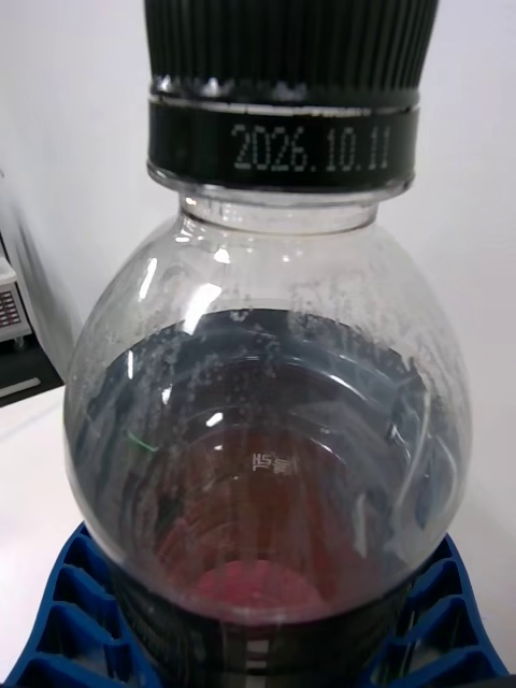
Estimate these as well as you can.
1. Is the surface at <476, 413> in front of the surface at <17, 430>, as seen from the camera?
yes
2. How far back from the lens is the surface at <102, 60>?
Maybe 58.4 centimeters.
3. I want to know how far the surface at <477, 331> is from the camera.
Somewhere near 26.7 centimeters.
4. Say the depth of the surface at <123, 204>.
Somewhere near 70.8 centimeters.
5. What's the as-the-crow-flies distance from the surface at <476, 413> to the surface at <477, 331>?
My estimate is 6.0 centimeters.
